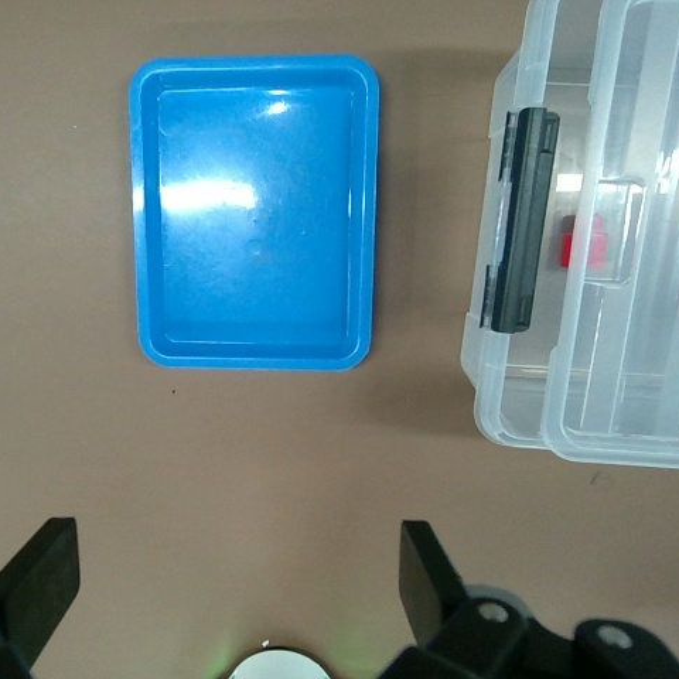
Q1. What's the depth of the blue tray in this frame? A rough figure will do. Write numbers in words.
A1. sixty centimetres

Q2. Looking at the picture, what's the actual width of the blue tray? A rough figure will do. Write numbers in words.
A2. twenty-six centimetres

